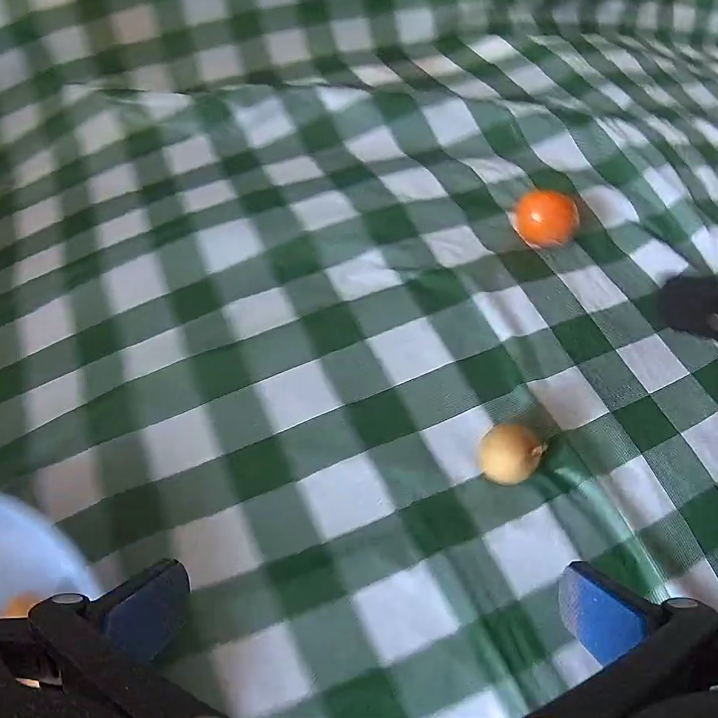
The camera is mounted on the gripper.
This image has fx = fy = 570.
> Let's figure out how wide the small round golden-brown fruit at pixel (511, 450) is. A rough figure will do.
Close to 1in.
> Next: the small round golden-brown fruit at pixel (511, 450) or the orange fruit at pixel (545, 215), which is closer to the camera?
I'd say the small round golden-brown fruit.
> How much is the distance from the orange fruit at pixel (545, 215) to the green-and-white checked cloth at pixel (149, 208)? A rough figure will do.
They're about 10in apart.
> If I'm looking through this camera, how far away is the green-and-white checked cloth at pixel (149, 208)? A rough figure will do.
Approximately 13in.
